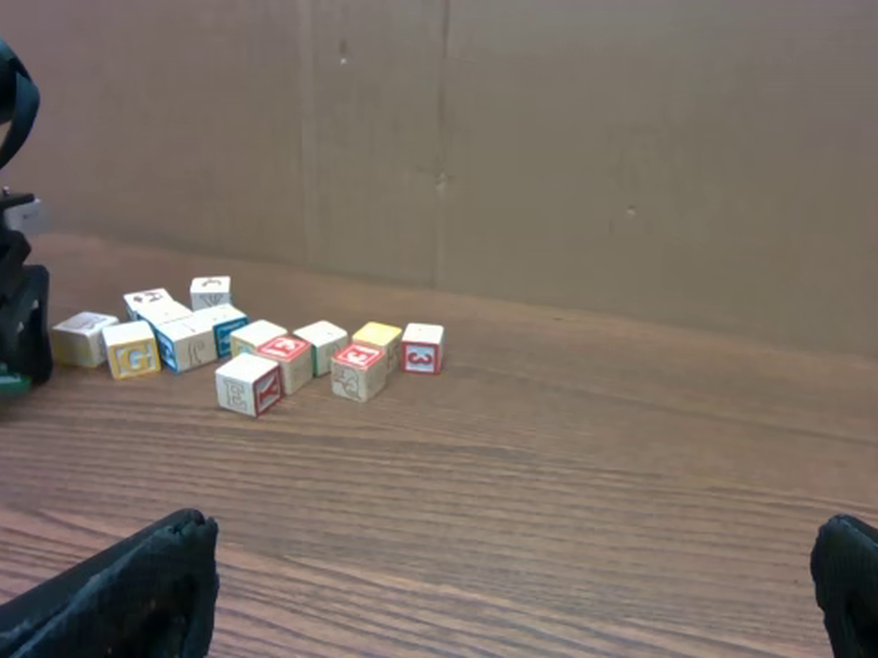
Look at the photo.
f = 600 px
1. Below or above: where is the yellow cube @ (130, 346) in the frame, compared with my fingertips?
The yellow cube @ (130, 346) appears above the fingertips in the frame.
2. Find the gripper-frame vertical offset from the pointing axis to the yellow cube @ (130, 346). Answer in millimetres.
Shift 119 millimetres down.
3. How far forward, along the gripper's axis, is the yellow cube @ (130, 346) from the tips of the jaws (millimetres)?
308 millimetres along the approach axis.
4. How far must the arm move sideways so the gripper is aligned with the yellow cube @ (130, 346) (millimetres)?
291 millimetres left, more or less.
